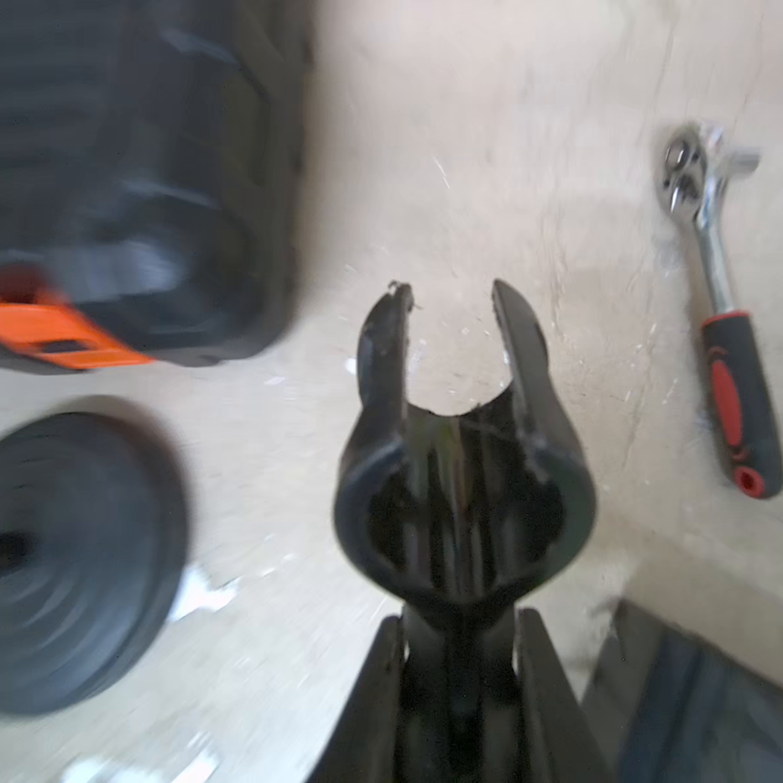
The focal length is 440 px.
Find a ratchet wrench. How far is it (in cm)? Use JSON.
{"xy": [701, 161], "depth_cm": 18.8}
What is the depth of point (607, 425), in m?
0.19
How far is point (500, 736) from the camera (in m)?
0.07
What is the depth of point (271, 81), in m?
0.18
